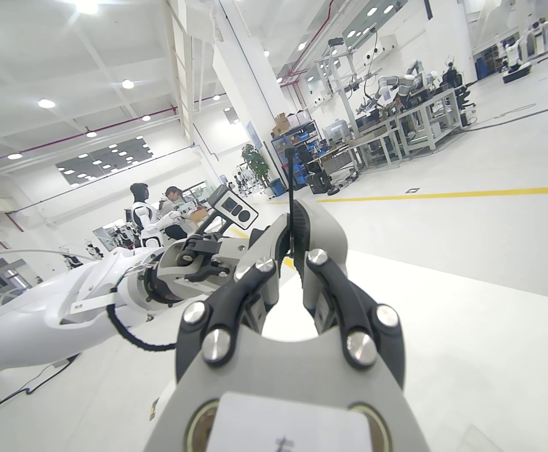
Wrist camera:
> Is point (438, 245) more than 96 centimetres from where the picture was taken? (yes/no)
yes
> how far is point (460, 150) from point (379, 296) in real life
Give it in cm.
336.3 centimetres
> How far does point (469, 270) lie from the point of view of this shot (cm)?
112.9 centimetres
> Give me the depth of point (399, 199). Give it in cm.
229.0 centimetres
